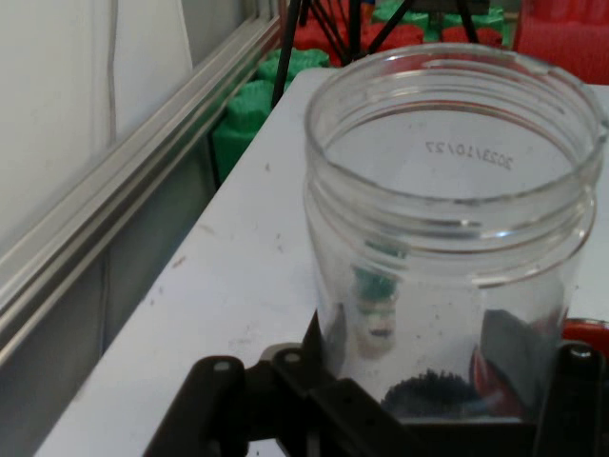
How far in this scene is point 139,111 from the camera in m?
0.833

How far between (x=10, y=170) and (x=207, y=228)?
232 millimetres

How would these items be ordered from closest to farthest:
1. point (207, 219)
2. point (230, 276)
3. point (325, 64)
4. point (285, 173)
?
1. point (230, 276)
2. point (207, 219)
3. point (285, 173)
4. point (325, 64)

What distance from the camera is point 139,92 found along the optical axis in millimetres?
836

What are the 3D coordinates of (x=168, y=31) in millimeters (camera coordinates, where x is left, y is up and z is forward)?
(209, 302, 891)

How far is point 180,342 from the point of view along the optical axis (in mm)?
471

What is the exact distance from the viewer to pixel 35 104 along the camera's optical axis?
65.3cm

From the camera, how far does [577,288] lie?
1.628ft

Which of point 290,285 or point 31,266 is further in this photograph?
point 31,266

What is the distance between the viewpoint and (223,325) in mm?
483

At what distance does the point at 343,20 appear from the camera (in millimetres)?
1184

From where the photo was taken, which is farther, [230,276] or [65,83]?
[65,83]

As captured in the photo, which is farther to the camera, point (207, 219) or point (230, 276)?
point (207, 219)

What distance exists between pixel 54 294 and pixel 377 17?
882mm

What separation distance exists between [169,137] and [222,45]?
0.323 metres

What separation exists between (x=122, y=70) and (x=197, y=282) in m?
0.406

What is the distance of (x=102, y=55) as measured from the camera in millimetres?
750

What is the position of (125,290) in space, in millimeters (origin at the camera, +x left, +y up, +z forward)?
(273, -95, 879)

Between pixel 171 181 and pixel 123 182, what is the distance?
272 millimetres

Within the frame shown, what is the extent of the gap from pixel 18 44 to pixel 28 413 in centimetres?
43.3

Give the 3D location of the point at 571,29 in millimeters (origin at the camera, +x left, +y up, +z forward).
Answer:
(-375, 280, 817)

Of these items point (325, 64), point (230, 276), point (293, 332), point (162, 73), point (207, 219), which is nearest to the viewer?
point (293, 332)

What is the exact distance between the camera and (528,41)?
2.739 ft
